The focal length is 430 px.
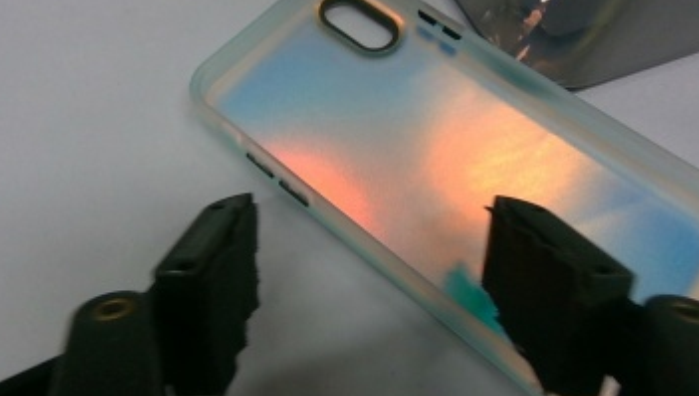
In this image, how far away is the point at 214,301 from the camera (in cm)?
6.7

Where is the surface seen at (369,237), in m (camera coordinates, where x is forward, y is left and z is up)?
(0.116, -0.005, -0.011)

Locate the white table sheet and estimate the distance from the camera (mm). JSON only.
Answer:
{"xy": [38, 104], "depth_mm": 137}

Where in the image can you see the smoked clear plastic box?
(606, 24)

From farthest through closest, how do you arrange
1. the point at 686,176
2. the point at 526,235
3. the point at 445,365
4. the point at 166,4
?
the point at 166,4, the point at 686,176, the point at 445,365, the point at 526,235

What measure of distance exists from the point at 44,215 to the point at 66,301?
0.028 meters

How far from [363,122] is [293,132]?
2.1cm

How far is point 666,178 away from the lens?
124mm

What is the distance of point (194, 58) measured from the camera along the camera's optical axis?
5.69 inches

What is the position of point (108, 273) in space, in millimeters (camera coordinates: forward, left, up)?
(112, 64, -20)

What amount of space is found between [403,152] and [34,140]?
0.114 meters

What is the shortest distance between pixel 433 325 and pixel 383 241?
0.081 ft

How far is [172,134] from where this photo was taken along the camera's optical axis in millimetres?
131

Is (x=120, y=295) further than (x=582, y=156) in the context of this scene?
No

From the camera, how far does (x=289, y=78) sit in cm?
14.0

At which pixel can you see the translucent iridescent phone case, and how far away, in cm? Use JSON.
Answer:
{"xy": [468, 182], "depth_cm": 12.3}

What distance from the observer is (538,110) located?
0.440ft

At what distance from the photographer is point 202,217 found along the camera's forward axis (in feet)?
0.271

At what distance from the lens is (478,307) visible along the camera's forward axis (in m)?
0.108

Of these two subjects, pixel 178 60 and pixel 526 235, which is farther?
pixel 178 60
